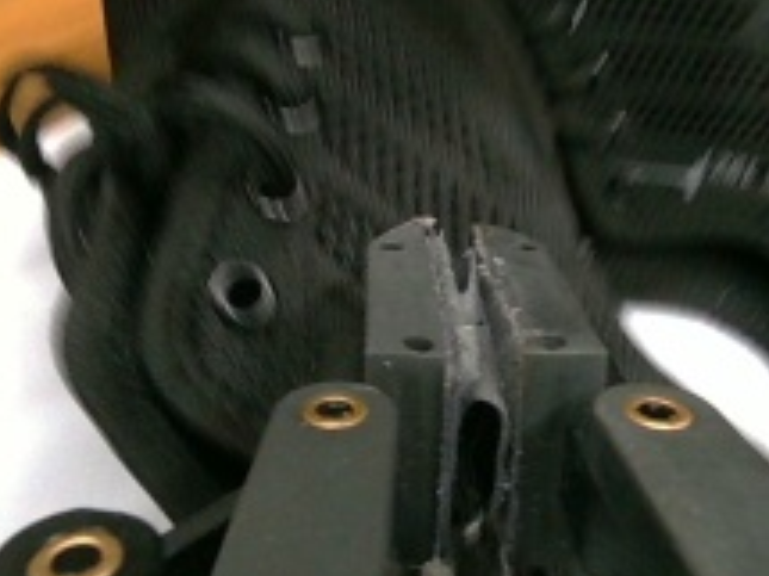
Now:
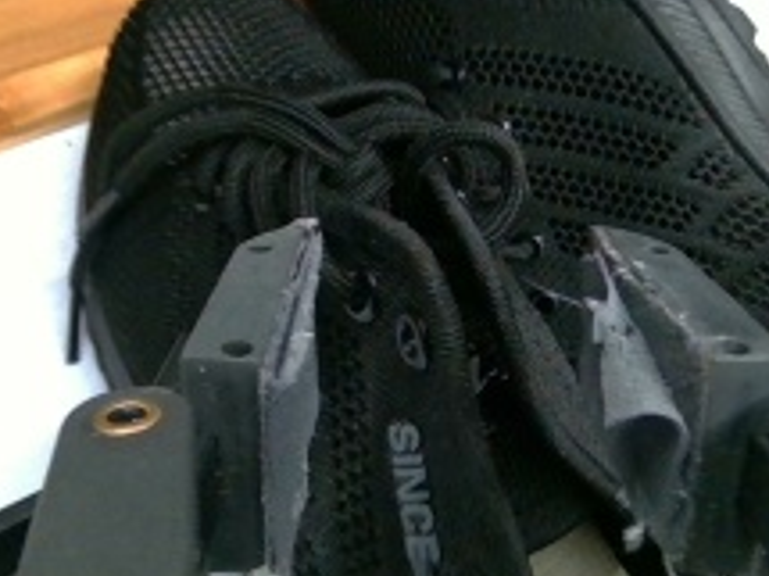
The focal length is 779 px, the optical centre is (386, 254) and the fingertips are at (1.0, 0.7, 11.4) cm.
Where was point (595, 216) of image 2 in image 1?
[675, 89]
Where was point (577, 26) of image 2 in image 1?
out of view
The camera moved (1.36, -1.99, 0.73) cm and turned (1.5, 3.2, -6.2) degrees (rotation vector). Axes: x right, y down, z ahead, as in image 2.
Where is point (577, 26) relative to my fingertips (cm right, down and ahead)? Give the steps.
Same point in image 1: out of view, so can't triangulate
Estimated depth ≈ 21.5 cm
Right of the camera = (x - centre x) · depth / focal length = (577 - 386) · 21.5 / 779 = 5.3 cm
Down from the camera = (y - centre y) · depth / focal length = (26 - 254) · 21.5 / 779 = -6.3 cm
Offset = (right, down, depth) - fingertips = (5.3, -6.3, 21.5) - (1.0, 0.7, 11.4) = (4.3, -7.0, 10.1) cm
Would closing now pinch that exact spot? no
